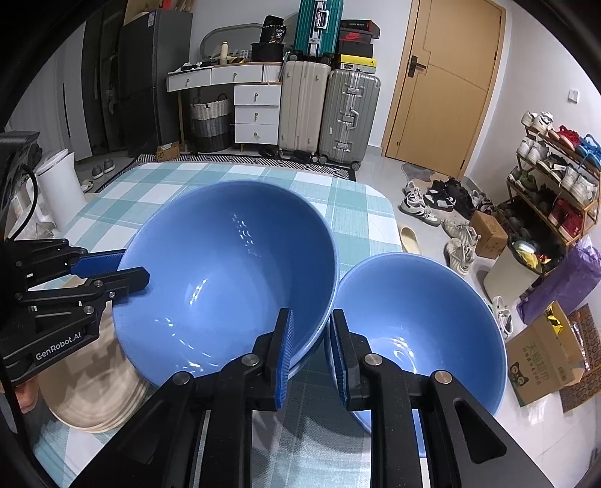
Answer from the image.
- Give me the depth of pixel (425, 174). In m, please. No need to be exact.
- 2.0 m
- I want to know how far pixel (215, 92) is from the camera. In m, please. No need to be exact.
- 1.5 m
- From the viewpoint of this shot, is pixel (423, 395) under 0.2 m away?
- Yes
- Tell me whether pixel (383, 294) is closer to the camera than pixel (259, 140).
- Yes
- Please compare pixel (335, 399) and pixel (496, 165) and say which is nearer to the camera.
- Pixel (335, 399)
